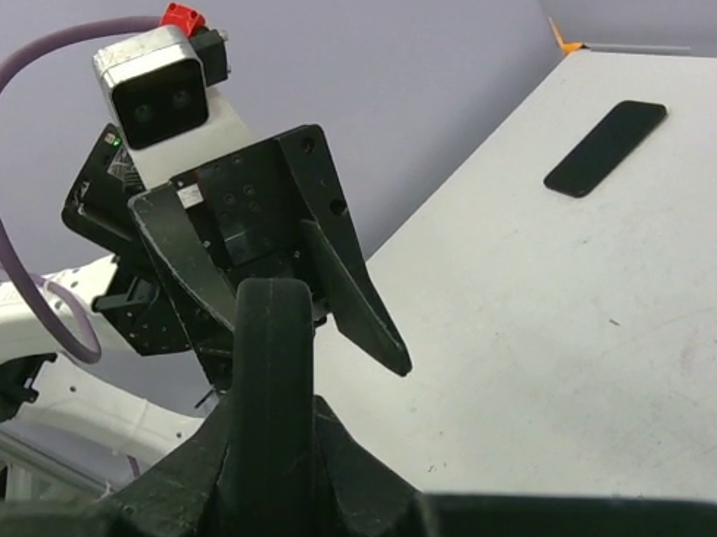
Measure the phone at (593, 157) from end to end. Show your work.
Actual size ≈ 15.2 cm
Endpoints: (559, 192), (649, 103)
Size in the image = √((649 − 559)² + (192 − 103)²) = 127 px
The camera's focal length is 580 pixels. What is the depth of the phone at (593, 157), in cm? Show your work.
Distance = focal length × actual size ÷ size in the image = 580 × 15.2 ÷ 127 = 69.4 cm
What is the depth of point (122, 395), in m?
0.604
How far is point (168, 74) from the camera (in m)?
0.246
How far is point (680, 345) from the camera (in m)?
0.523
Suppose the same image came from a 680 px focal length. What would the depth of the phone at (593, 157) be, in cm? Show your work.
Distance = focal length × actual size ÷ size in the image = 680 × 15.2 ÷ 127 = 81.4 cm
